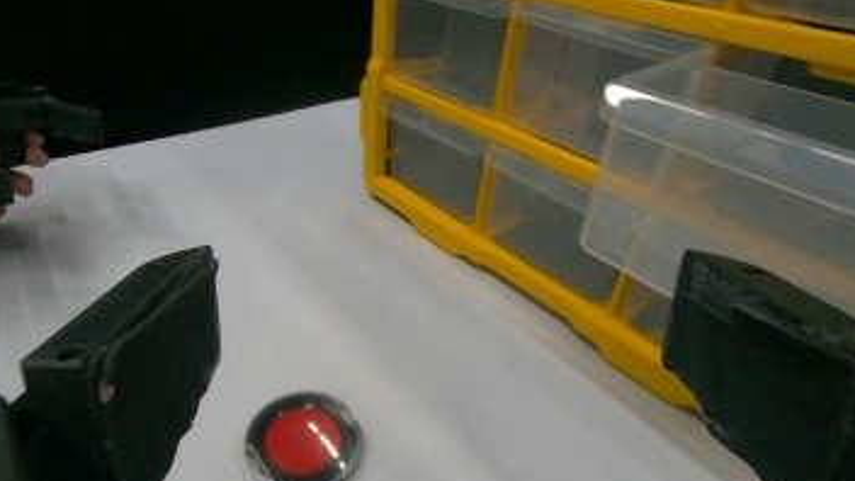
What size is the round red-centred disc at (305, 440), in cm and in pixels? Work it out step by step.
Actual span ≈ 4.0 cm
Opposite edges: (265, 440), (341, 440)
Span in pixels = 341 − 265 = 76 px
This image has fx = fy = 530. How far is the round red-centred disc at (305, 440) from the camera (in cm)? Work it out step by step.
Distance from the camera = focal length × actual span ÷ span in pixels = 530 × 4.0 ÷ 76 = 27.9 cm
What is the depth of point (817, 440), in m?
0.063
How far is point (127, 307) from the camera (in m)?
0.072
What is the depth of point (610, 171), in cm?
22.2
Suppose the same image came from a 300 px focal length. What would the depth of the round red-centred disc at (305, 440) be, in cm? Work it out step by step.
Distance from the camera = focal length × actual span ÷ span in pixels = 300 × 4.0 ÷ 76 = 15.8 cm
